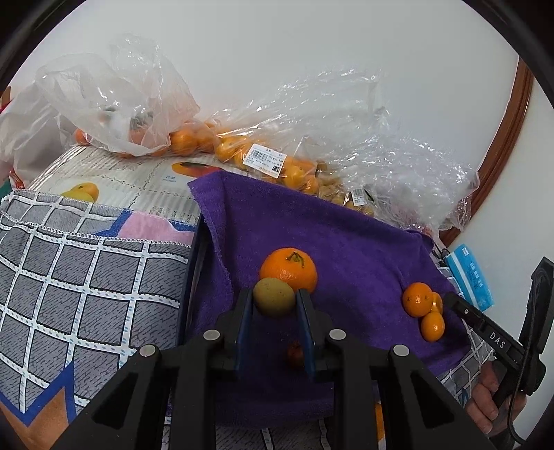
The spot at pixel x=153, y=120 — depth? 18.2 cm
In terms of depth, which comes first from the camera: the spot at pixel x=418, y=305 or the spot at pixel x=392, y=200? The spot at pixel x=418, y=305
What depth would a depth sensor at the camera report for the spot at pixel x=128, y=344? 9.3 cm
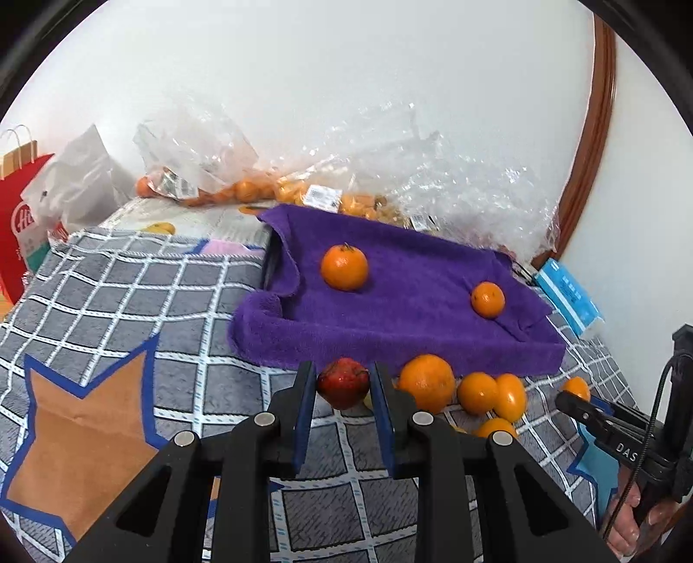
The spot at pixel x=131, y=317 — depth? 15.7 cm
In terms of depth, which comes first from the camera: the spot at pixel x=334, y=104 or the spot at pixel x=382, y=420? The spot at pixel x=382, y=420
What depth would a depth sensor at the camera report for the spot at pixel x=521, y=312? 29.1 cm
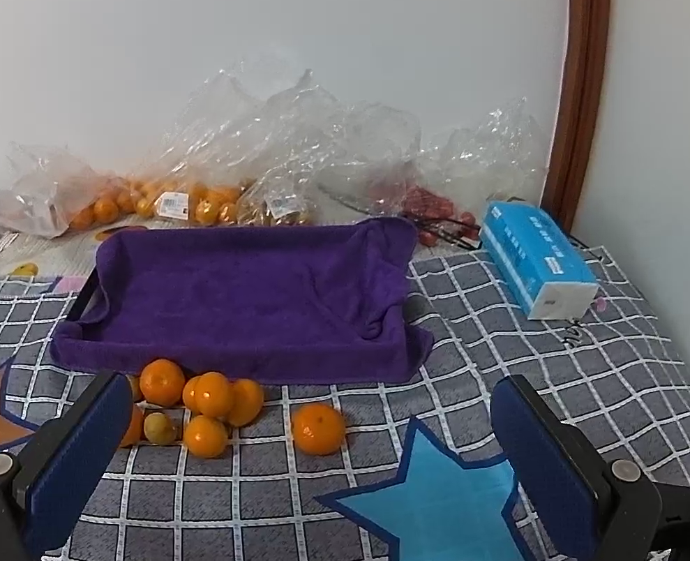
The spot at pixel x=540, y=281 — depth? 41.3 cm
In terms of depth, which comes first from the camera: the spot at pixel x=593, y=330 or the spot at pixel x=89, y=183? The spot at pixel x=593, y=330
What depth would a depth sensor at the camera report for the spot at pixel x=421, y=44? 57.6 cm
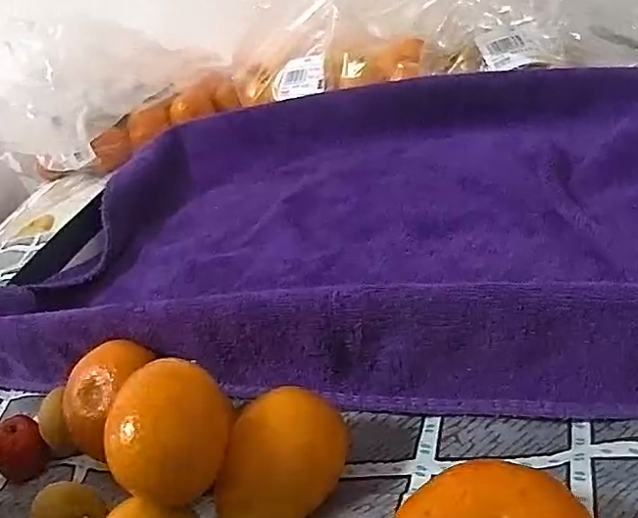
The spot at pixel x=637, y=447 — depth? 13.1 cm
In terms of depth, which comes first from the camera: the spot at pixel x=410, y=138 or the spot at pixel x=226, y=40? The spot at pixel x=410, y=138
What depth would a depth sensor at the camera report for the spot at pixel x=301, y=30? 46.6 cm
